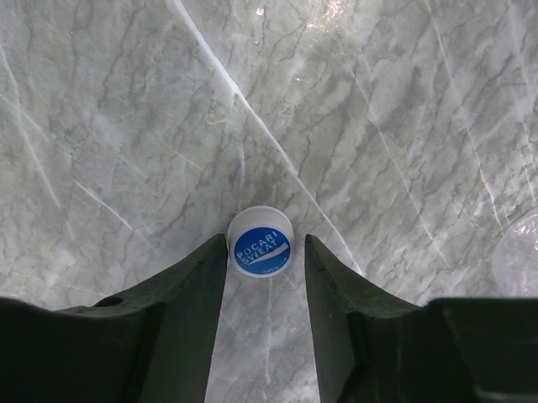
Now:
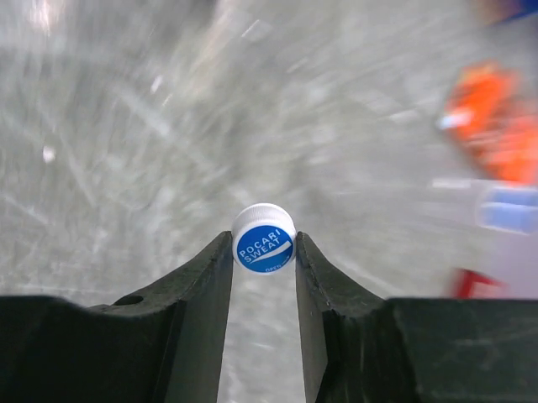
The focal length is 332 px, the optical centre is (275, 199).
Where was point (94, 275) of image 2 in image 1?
hidden
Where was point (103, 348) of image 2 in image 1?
on the gripper
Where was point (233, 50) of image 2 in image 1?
out of view
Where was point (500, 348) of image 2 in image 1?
on the gripper
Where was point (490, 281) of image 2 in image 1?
out of view
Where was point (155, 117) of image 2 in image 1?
[219, 51]
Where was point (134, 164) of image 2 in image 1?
[151, 146]
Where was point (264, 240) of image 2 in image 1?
moved
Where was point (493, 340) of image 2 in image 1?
on the gripper
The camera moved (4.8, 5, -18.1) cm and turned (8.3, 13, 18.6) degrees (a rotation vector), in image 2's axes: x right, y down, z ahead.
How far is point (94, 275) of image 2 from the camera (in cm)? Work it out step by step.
Match in image 1: hidden, so can't triangulate
Estimated depth ≈ 30.6 cm
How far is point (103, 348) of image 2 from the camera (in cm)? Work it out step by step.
Match in image 1: it moves with the camera, so can't triangulate
Estimated depth ≈ 4.1 cm
